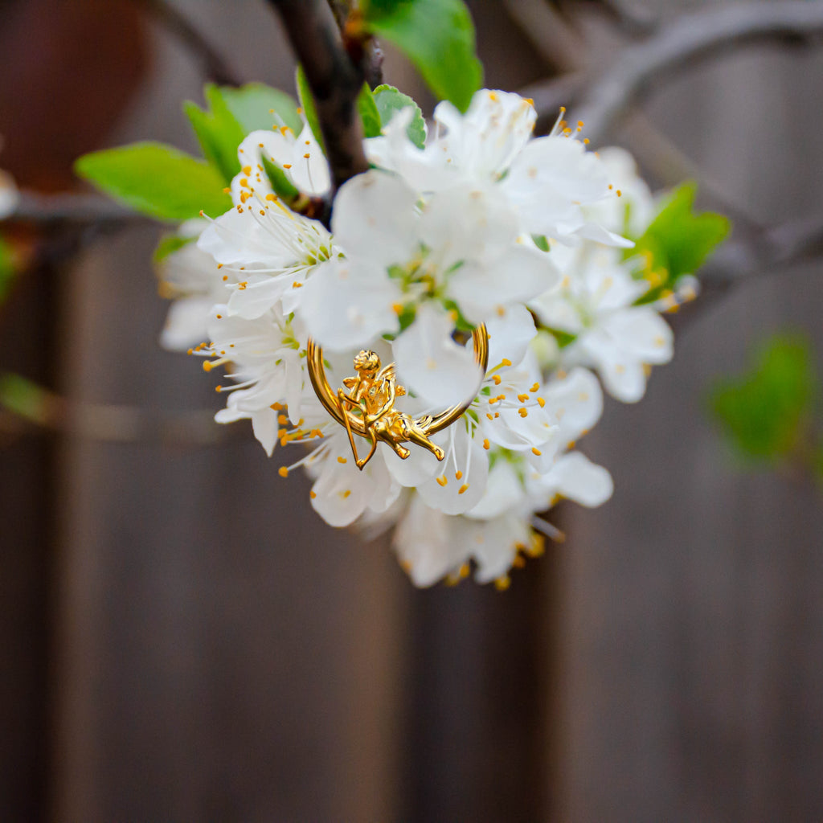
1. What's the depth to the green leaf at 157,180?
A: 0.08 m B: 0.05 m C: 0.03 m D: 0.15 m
D: 0.15 m
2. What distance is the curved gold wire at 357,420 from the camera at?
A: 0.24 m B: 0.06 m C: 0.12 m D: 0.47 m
C: 0.12 m
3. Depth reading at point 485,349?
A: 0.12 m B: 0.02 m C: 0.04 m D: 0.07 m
A: 0.12 m
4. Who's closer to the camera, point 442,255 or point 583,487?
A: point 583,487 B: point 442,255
B: point 442,255
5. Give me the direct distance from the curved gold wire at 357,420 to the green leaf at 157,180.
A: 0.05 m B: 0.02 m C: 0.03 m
A: 0.05 m
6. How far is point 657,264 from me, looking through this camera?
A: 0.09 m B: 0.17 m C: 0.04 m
B: 0.17 m
